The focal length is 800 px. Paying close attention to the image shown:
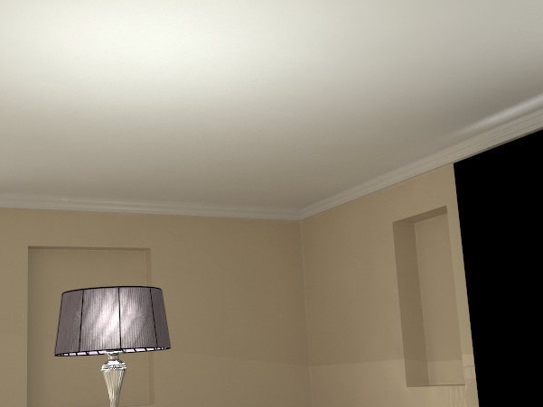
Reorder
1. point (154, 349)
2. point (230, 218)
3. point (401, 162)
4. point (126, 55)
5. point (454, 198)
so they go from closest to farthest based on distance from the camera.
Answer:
1. point (154, 349)
2. point (126, 55)
3. point (454, 198)
4. point (401, 162)
5. point (230, 218)

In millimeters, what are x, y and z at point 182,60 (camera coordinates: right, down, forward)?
(-446, -721, 4057)

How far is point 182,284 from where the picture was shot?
7.21m

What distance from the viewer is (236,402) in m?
7.21

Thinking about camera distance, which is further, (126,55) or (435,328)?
(435,328)

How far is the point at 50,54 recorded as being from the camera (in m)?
3.93

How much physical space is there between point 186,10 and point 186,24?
5.9 inches

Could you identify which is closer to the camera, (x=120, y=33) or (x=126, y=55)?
(x=120, y=33)

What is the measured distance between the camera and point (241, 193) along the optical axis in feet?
23.4

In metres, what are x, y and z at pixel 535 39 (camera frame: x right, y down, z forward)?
(1.34, -0.84, 3.97)

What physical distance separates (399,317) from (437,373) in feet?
1.75

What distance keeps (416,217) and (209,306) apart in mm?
2099

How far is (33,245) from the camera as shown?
263 inches

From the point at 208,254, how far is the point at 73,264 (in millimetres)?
1182

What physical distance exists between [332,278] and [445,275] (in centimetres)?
136

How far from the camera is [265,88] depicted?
14.8 feet

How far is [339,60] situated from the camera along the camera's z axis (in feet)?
13.6

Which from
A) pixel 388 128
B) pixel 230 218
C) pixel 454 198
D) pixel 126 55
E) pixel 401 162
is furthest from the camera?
pixel 230 218

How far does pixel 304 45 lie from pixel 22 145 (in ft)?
7.65

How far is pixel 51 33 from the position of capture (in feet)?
12.1

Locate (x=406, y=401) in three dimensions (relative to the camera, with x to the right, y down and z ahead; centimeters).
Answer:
(107, 157, 630)

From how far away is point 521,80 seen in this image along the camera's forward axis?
15.0ft

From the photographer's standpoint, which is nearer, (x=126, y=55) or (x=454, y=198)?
(x=126, y=55)
